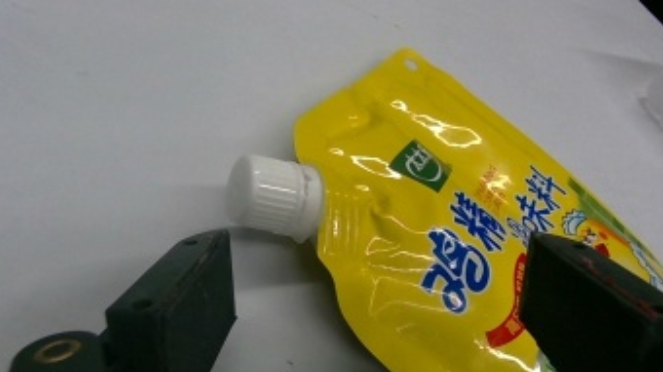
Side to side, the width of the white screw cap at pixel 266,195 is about three centimetres.
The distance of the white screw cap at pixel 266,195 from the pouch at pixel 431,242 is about five centimetres.
